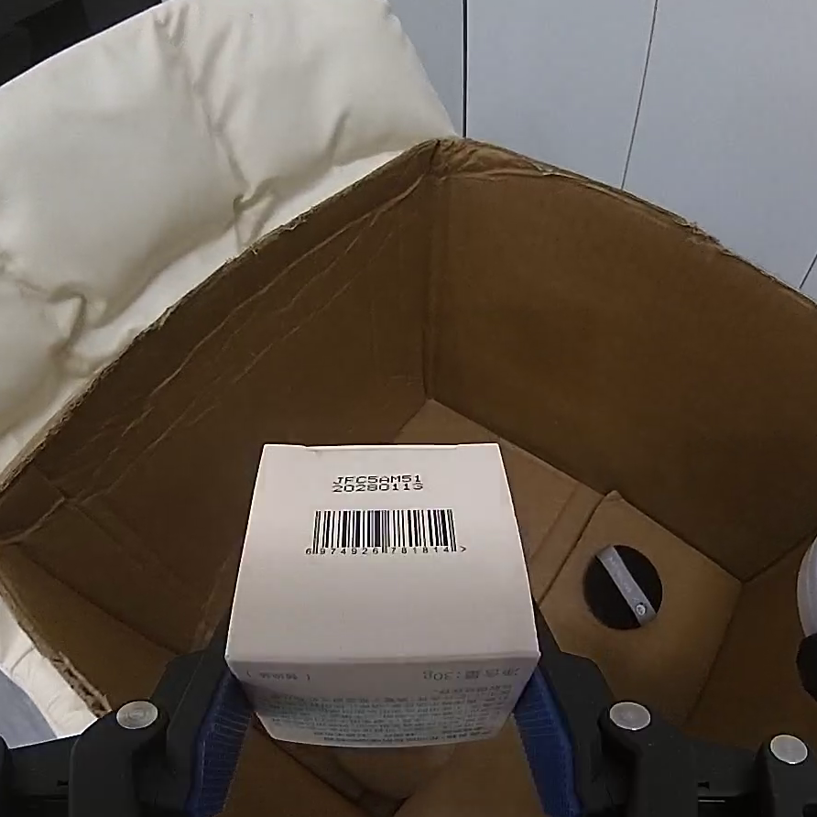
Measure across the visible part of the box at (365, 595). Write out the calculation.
True span ≈ 4.9 cm
Edges: (234, 597), (531, 594)
Apparent span = √((531 − 234)² + (597 − 594)²) = 297 px
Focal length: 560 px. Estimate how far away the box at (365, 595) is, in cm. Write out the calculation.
Distance = focal length × true span ÷ apparent span = 560 × 4.9 ÷ 297 = 9.2 cm
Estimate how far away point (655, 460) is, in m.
0.32
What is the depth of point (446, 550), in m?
0.10
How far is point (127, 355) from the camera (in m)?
0.18
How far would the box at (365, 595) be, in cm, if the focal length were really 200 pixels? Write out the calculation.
Distance = focal length × true span ÷ apparent span = 200 × 4.9 ÷ 297 = 3.3 cm
